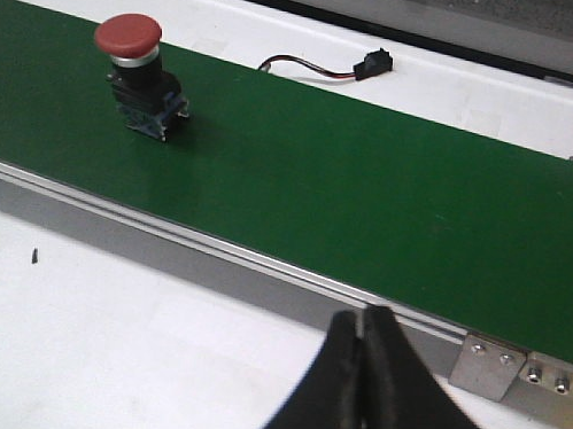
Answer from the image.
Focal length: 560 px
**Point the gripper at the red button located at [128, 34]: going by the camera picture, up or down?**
up

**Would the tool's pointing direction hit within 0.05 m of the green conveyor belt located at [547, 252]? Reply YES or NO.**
NO

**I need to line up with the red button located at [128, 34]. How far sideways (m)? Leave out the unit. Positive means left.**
+0.136

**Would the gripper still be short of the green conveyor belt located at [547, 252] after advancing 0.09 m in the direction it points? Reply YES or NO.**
YES

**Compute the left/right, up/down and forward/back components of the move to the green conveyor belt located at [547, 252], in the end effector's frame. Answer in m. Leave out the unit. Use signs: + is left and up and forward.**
-0.109, -0.079, +0.212

